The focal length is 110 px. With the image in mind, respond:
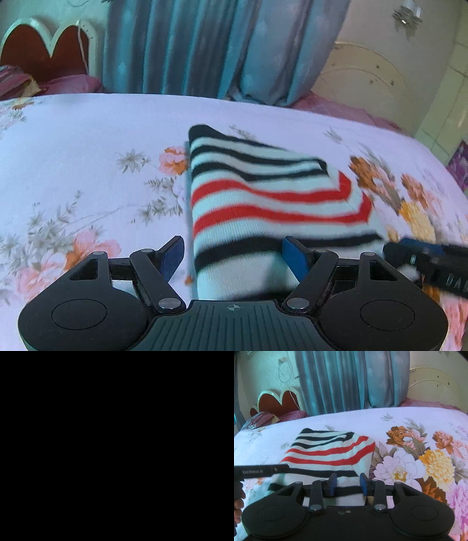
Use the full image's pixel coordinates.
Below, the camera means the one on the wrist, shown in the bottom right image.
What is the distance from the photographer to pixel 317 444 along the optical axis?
0.27 metres

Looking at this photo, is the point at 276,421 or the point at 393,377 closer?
the point at 393,377

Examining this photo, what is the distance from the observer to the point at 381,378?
3.551 ft

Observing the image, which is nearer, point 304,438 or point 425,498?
point 425,498

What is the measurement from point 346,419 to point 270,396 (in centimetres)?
181.5

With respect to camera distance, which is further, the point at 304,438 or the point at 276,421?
the point at 276,421

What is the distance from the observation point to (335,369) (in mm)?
1100

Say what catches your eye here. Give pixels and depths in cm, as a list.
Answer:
- striped garment [327, 451]: 24.2 cm
- bed [365, 419]: 40.7 cm

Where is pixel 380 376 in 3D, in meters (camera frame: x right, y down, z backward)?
(0.386, -0.904, -1.063)

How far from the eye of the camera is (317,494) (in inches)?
2.82

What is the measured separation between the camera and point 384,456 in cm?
25.9

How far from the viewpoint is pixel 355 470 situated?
0.19m

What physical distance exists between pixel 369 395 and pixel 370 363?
43.8 centimetres

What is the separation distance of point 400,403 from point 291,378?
162.3 centimetres

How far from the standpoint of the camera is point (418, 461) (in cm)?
22.6

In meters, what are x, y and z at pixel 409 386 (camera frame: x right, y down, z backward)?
(0.827, -0.878, -1.131)

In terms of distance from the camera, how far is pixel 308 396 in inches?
53.72

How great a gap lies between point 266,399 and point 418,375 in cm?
246.8
